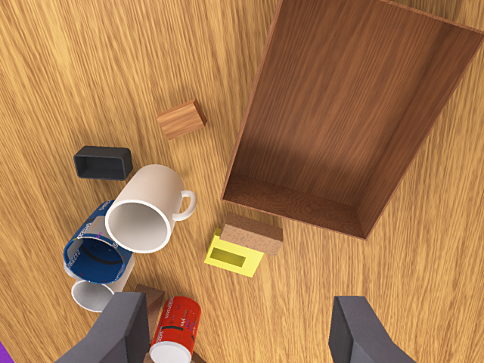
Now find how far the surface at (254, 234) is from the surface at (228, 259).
about 9 cm
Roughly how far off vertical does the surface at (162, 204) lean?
about 0°
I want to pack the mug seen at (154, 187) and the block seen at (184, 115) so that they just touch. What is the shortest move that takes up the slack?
about 5 cm
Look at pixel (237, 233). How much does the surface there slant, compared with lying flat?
about 0°
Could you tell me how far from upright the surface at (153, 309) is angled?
about 25°
